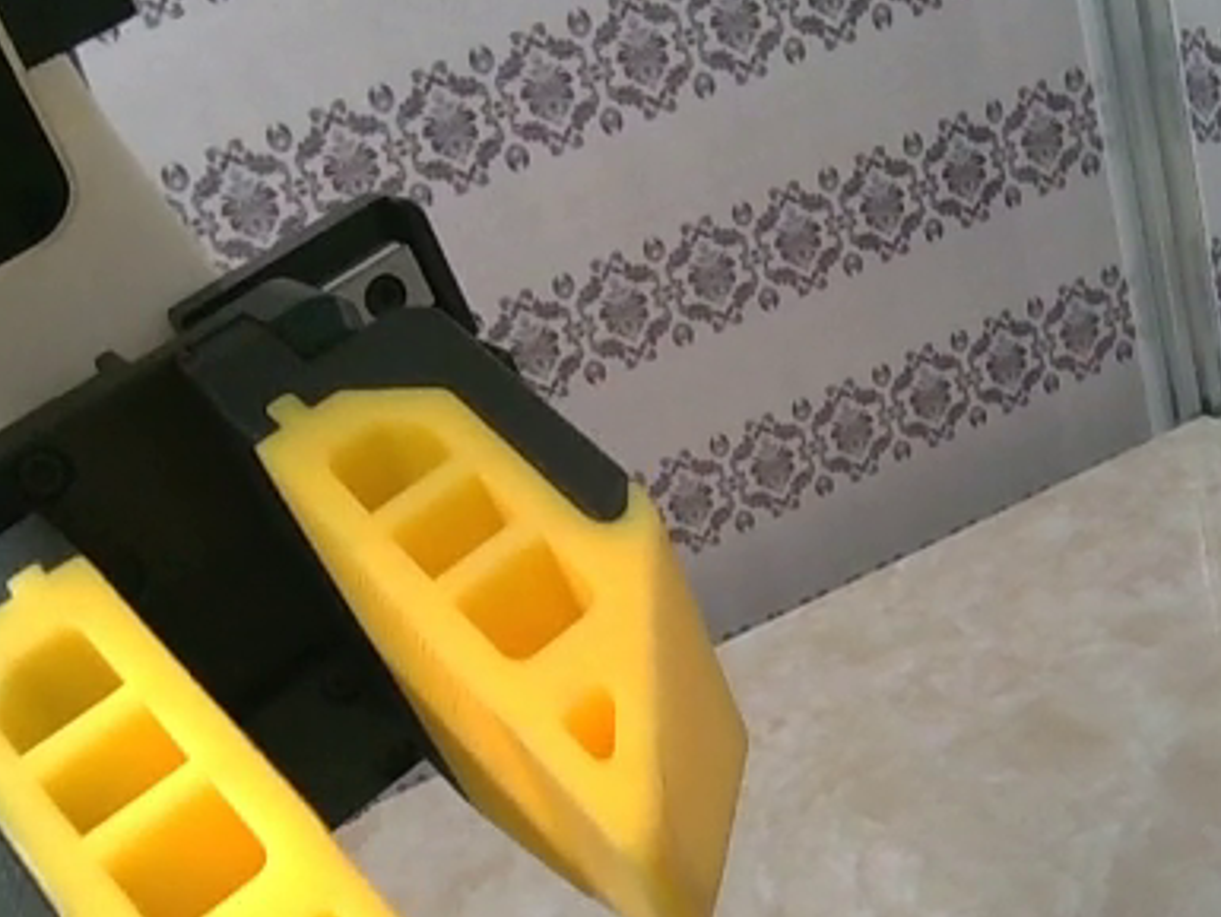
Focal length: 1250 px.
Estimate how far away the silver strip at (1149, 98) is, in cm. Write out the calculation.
True size ≈ 4.9 cm
Edge pixels: (1102, 106), (1183, 93)
Apparent size = √((1183 − 1102)² + (106 − 93)²) = 82 px
Depth = focal length × true size ÷ apparent size = 1250 × 4.9 ÷ 82 = 74.7 cm
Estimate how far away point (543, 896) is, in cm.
61.5
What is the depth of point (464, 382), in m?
0.133
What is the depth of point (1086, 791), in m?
0.552
